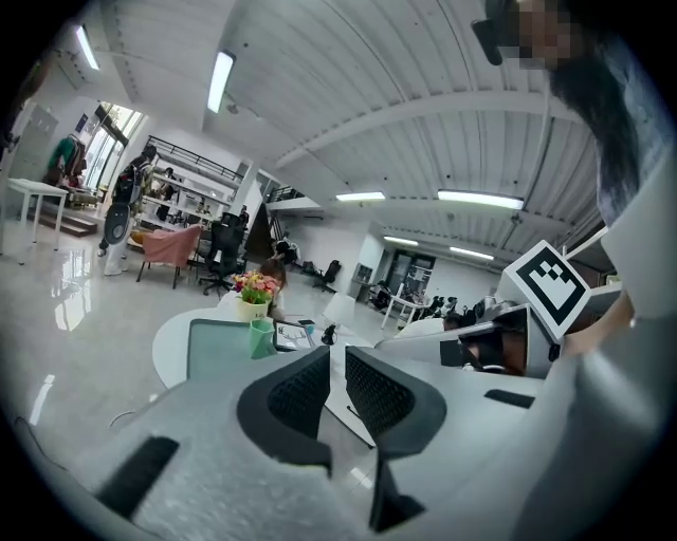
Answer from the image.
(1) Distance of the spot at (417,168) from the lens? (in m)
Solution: 2.164 meters, roughly.
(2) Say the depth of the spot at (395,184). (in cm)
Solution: Around 283.4 centimeters.
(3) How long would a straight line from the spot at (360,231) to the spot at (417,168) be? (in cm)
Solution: 305.0 centimeters
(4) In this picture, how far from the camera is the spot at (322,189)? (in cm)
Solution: About 408.0 centimeters.
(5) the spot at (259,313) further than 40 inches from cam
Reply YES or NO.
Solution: NO
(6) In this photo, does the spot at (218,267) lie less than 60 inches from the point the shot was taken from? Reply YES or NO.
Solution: NO
